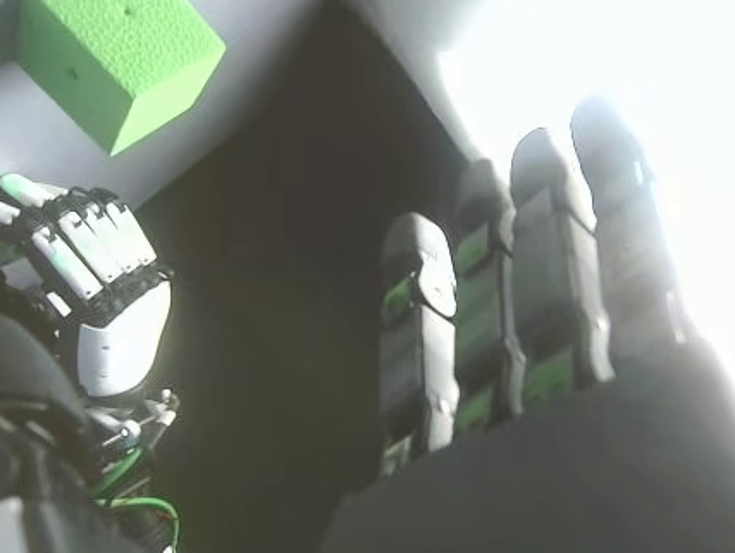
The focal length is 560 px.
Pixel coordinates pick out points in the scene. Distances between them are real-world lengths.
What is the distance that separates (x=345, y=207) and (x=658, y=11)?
0.521 m

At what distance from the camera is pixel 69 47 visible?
0.902 feet

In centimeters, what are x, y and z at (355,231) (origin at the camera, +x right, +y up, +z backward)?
(-1.6, 6.6, -88.9)

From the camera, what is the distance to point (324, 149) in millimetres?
889

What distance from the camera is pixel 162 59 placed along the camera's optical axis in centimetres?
28.2

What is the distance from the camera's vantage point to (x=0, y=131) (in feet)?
1.204

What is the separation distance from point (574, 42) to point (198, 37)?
0.354m

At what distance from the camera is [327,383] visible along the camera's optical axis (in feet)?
2.885

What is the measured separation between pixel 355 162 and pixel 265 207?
0.153 meters

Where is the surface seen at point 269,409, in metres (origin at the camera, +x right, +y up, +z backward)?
(-0.148, -0.203, -0.885)

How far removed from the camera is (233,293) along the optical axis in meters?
0.915

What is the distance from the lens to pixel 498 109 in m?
0.617

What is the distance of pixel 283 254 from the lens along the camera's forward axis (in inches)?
35.79

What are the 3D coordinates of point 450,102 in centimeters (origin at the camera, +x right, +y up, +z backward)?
(9.2, 18.9, -64.6)

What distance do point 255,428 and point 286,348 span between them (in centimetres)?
12.9

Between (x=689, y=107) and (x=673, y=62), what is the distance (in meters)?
0.042

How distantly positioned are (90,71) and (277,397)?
66.7 centimetres

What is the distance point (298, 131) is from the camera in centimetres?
89.7
